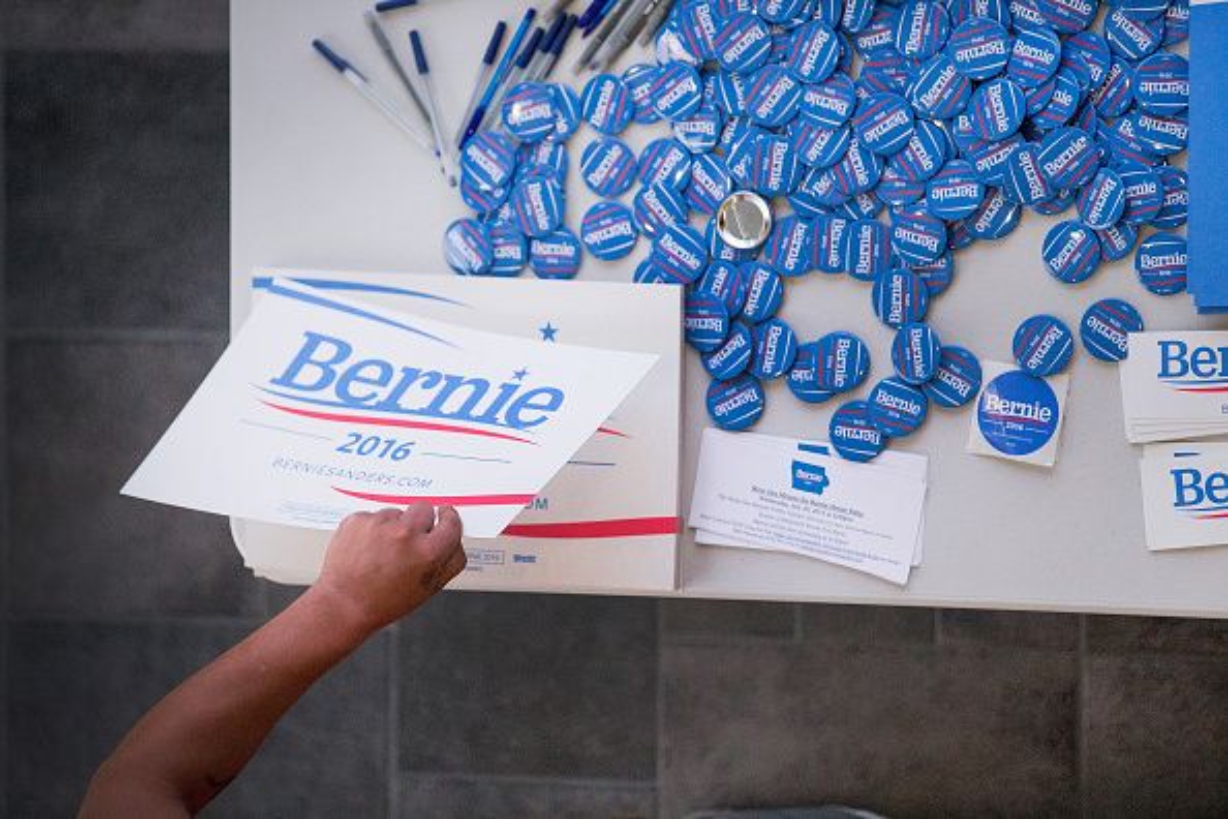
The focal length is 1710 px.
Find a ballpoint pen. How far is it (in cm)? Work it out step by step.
Location: (433, 106)
Opposite edges: (414, 29), (453, 185)
Apparent span = √((453 − 414)² + (185 − 29)²) = 161 px
Actual span ≈ 14.5 cm
Distance = focal length × actual span / apparent span = 1710 × 14.5 / 161 = 154.0 cm
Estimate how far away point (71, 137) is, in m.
1.970
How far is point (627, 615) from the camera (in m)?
1.945
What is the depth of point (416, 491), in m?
1.390
